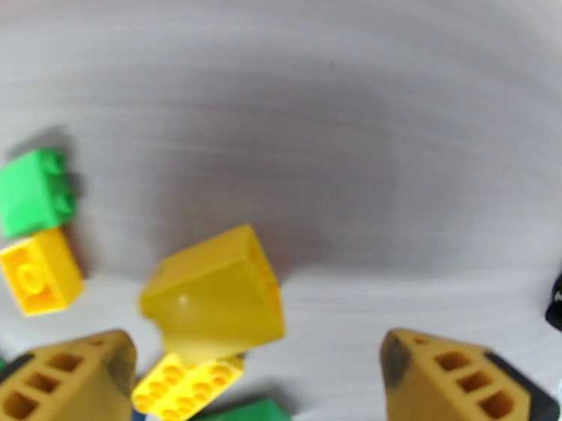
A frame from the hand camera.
<question>Which one, the yellow brick @ [211, 297] or the yellow lego @ [39, 269], is closer to the gripper's fingertips?</question>
<answer>The yellow brick</answer>
<question>Across the image, toward the yellow brick @ [211, 297], which way does the green brick @ [33, 197] need to go? Left or right?</question>
<answer>Right</answer>
<question>If someone slid the yellow brick @ [211, 297] over to the green brick @ [33, 197], would it travel up or down in the frame?</question>
<answer>Up</answer>
